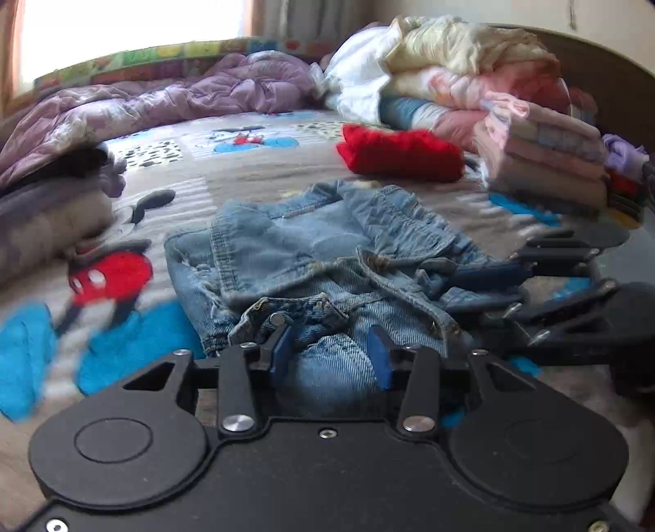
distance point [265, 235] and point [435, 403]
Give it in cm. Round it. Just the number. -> 17
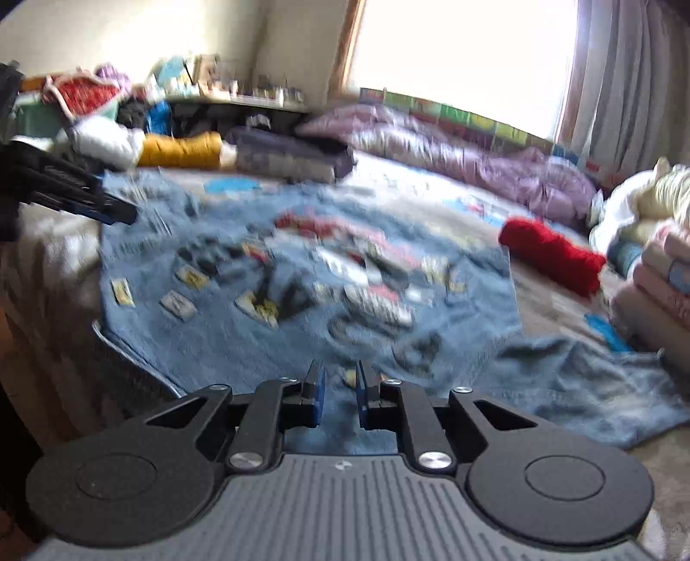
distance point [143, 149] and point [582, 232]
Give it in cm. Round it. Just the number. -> 163
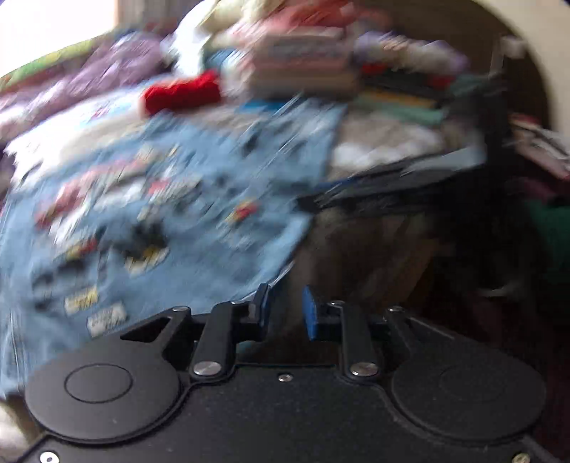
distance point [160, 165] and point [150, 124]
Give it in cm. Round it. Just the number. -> 21
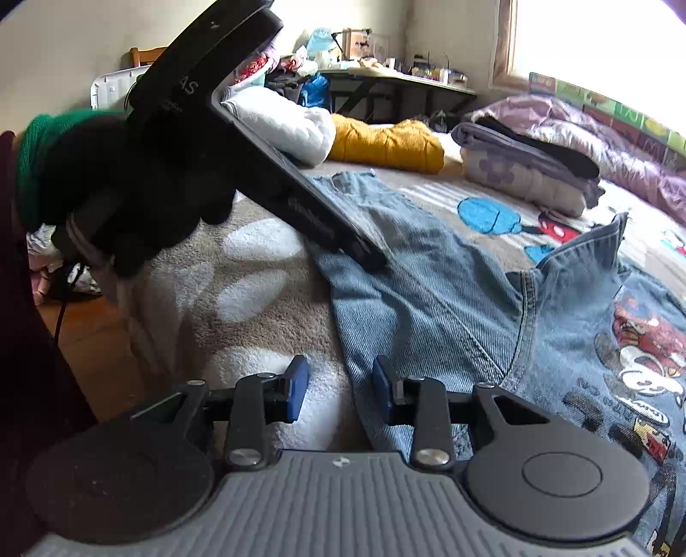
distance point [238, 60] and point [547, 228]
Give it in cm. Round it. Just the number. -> 39
